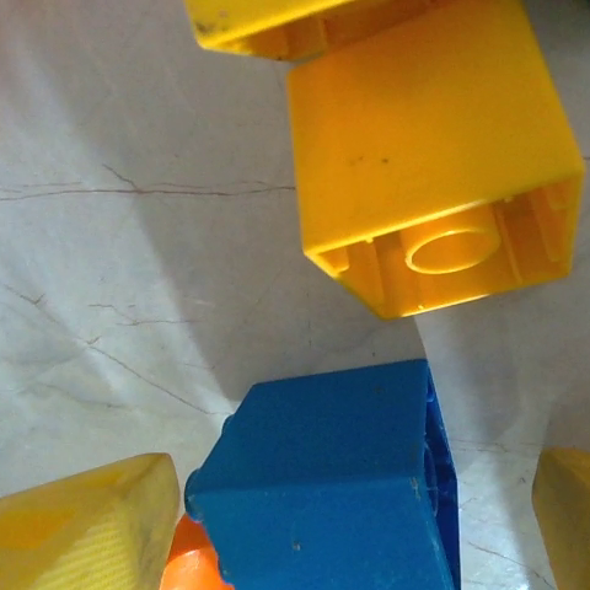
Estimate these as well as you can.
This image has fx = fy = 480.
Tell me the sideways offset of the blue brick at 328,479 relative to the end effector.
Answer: left by 0.004 m
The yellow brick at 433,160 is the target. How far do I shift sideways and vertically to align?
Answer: right by 0.008 m, up by 0.062 m
